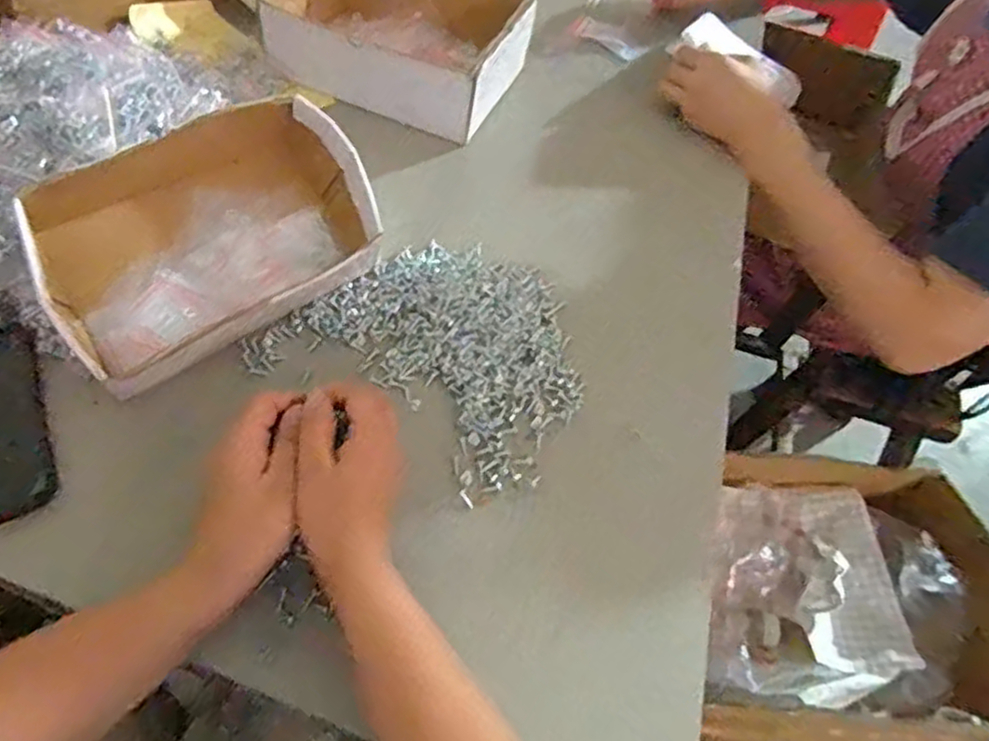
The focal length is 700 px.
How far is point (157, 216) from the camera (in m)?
0.519
